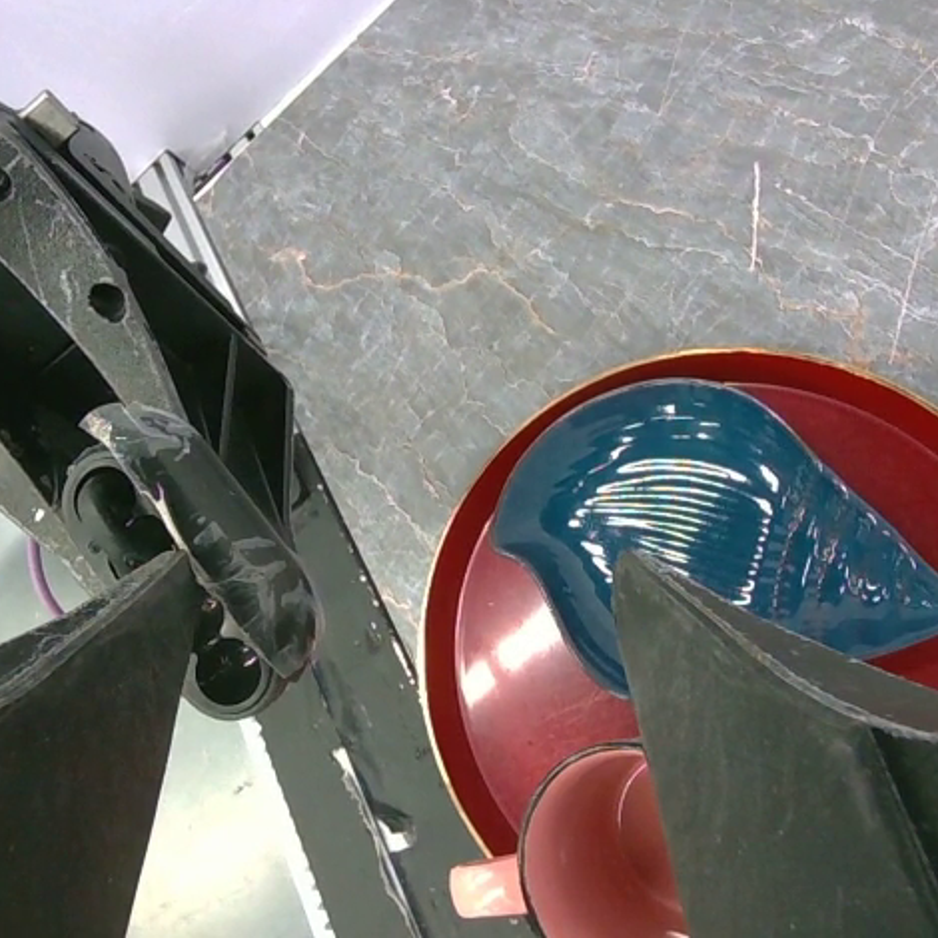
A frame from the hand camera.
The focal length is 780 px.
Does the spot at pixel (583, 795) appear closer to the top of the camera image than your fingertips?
no

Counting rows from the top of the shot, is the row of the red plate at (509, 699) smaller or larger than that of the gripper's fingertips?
larger

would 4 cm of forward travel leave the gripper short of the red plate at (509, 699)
yes

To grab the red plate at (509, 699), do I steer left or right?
right

